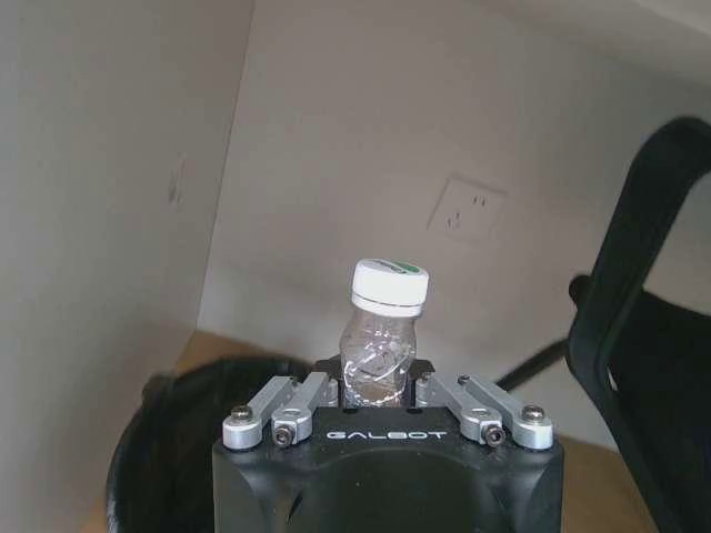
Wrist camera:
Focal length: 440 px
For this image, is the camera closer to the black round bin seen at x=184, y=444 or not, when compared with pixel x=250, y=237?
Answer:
Yes.
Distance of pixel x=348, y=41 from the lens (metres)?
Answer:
0.514 metres.
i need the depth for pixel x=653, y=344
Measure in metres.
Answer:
0.403 metres.
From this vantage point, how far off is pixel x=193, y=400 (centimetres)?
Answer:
38.6 centimetres.
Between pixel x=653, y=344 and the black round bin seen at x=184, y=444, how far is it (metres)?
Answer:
0.443 metres.
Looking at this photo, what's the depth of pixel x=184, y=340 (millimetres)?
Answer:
689 millimetres.
